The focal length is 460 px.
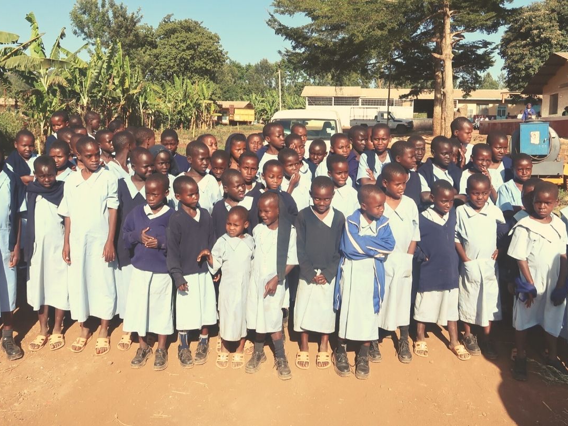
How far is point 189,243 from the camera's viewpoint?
3228 millimetres

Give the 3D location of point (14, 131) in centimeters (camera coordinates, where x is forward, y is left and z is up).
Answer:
(1326, 813, 247)

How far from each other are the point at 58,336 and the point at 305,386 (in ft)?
6.77

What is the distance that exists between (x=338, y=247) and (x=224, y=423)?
1.40 meters

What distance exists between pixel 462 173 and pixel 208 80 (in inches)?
1068

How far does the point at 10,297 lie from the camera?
3461mm

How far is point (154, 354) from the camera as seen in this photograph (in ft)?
11.6

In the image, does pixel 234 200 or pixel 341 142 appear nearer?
pixel 234 200

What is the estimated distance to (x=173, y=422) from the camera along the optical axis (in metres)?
2.81

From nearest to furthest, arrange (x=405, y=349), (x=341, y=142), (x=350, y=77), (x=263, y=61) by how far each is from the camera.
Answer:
1. (x=405, y=349)
2. (x=341, y=142)
3. (x=350, y=77)
4. (x=263, y=61)

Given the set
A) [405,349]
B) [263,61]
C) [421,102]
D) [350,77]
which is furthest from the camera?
[263,61]

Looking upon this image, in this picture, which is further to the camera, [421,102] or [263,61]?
[263,61]

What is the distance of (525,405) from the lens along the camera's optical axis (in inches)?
120

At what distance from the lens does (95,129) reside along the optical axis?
5294 mm

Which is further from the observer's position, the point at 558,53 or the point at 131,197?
the point at 558,53

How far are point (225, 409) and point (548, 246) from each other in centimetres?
251

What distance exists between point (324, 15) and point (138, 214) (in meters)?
11.7

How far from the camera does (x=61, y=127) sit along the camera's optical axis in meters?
4.96

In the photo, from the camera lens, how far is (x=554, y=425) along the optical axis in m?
2.86

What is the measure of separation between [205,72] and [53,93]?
77.6 feet

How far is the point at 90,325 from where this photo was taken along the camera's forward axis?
4008 millimetres

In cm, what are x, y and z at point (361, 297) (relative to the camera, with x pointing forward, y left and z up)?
(330, -55, -60)

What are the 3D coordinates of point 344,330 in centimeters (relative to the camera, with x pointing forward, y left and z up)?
(335, -43, -85)
